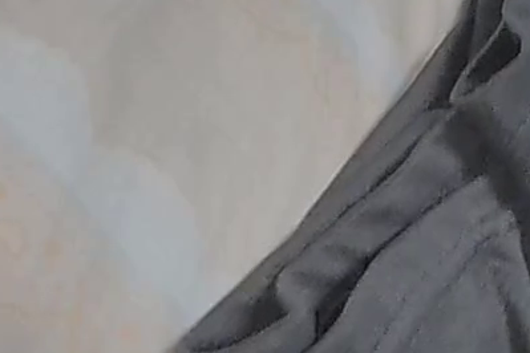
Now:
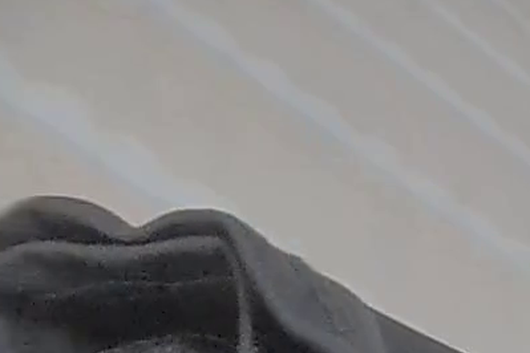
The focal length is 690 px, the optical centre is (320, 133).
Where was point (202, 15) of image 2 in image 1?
out of view
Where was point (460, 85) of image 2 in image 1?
out of view
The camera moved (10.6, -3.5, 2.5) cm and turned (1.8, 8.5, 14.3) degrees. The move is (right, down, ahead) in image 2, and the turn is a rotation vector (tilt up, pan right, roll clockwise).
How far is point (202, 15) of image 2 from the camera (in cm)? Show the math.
Match in image 1: out of view, so can't triangulate
Depth ≈ 26.9 cm
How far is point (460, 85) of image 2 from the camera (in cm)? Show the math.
Match in image 1: out of view, so can't triangulate
Depth ≈ 36.3 cm
